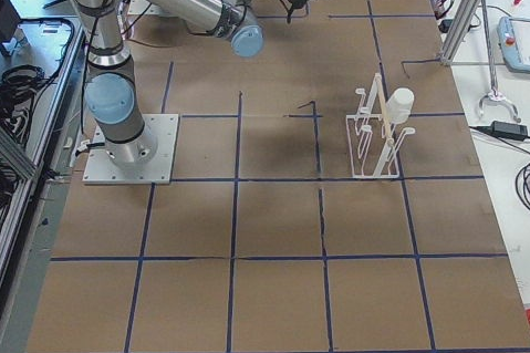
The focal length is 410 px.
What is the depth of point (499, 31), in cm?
155.9
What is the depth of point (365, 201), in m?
1.143
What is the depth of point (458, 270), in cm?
103.5
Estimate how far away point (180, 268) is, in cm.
105.1
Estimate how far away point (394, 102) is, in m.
1.137
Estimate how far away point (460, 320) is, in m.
0.978
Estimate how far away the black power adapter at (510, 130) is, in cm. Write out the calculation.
Edge pixels: (492, 127), (527, 133)
Physical size ≈ 11.1 cm
Size in pixels = √((527 − 492)² + (133 − 127)²) = 36 px
Distance = focal length × physical size ÷ size in pixels = 410 × 11.1 ÷ 36 = 126.4 cm
